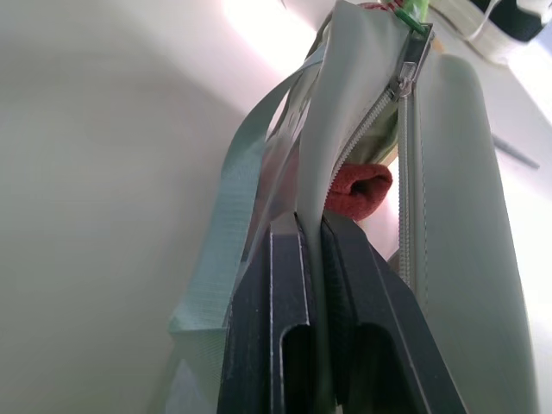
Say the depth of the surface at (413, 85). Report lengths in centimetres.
12.5 centimetres
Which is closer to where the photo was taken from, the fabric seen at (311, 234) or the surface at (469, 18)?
the fabric seen at (311, 234)
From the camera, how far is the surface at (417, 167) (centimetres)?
10.9 centimetres
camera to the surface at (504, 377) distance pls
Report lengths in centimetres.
7.7 centimetres
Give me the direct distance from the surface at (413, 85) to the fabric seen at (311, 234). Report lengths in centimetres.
8.1 centimetres
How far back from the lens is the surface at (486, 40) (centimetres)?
52.4 centimetres
